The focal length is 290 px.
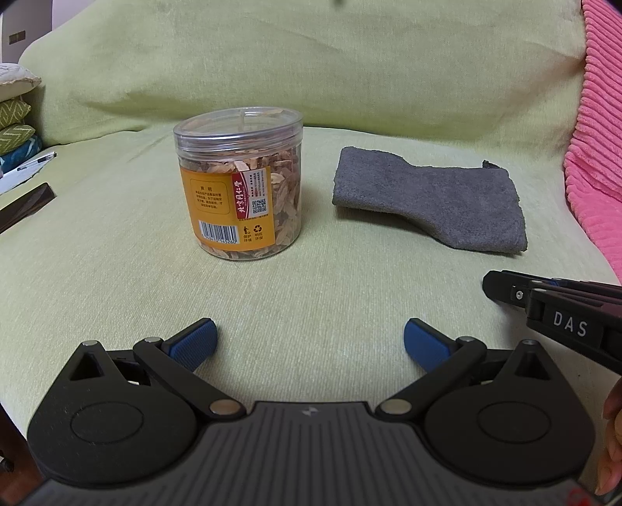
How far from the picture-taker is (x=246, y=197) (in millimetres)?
154

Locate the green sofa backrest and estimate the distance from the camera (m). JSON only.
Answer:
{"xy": [311, 62], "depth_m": 0.326}

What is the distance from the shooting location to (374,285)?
0.169 meters

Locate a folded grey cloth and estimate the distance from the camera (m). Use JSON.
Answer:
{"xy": [432, 204], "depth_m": 0.207}

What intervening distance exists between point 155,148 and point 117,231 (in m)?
0.188

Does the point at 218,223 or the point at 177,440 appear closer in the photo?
the point at 177,440

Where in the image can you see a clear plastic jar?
[241, 183]

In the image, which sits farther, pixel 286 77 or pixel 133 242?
pixel 286 77

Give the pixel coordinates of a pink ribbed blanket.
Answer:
(599, 129)

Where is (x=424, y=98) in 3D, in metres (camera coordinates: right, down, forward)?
(0.150, -0.218, 0.333)

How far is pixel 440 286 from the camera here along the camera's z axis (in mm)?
168

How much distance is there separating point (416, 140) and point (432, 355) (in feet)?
1.146

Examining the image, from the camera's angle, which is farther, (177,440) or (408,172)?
(408,172)

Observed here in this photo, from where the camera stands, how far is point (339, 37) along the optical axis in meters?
0.298

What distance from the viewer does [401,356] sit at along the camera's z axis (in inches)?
5.25

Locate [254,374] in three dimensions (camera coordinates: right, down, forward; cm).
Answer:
(-2.8, 5.3, 12.5)

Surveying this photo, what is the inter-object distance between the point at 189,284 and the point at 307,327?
7.6 centimetres

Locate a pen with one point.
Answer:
[44, 158]

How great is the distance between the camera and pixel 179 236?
19.4 cm

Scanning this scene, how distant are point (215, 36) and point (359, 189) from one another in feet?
1.083

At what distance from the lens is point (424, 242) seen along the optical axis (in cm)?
20.1

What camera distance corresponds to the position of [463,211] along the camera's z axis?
0.202 metres
